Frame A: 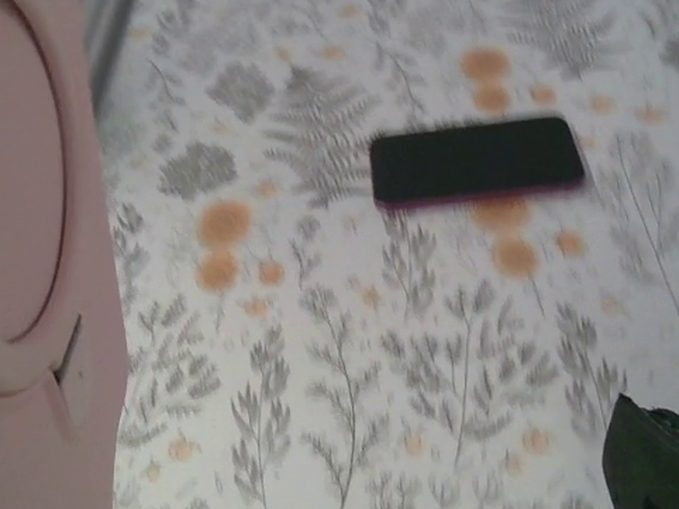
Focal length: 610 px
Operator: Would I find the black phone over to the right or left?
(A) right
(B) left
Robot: (A)
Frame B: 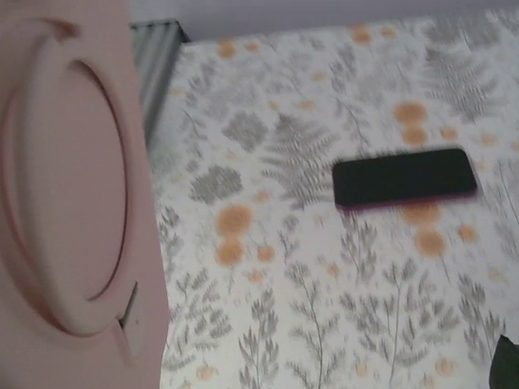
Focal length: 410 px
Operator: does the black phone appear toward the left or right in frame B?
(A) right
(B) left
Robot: (A)
